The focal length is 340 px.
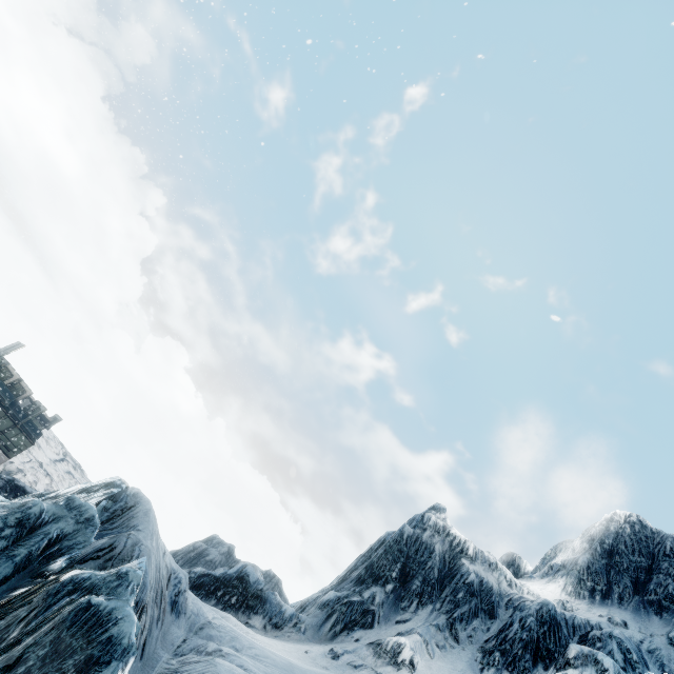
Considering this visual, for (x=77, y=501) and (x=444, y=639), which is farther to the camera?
(x=444, y=639)

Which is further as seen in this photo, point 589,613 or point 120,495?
point 589,613

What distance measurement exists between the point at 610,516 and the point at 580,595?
962cm

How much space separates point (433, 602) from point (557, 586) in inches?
396

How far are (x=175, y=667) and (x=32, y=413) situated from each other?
3443 centimetres

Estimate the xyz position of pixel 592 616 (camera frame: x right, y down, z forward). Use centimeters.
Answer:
(1410, 1544, 1861)

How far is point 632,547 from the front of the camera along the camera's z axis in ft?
77.0

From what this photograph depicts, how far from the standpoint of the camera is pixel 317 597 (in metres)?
18.9

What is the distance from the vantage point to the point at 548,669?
1395 centimetres

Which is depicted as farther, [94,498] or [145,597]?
[94,498]

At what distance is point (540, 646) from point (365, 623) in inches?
302

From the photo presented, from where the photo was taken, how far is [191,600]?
10.2 m

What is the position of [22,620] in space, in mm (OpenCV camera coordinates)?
(-3928, 3546, 4211)

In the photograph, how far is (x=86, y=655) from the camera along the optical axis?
399 cm

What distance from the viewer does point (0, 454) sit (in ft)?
94.2

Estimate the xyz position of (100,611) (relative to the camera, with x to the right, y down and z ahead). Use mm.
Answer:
(-3083, 3577, 4395)

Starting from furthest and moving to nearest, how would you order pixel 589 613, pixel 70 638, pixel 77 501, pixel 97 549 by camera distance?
pixel 589 613 > pixel 77 501 > pixel 97 549 > pixel 70 638

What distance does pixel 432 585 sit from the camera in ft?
61.8

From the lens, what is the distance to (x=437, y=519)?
24172mm

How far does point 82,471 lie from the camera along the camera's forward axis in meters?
57.6

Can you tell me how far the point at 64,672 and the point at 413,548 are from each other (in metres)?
21.2

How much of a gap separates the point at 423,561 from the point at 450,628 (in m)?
4.11

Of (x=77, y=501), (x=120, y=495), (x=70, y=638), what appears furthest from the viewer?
(x=120, y=495)
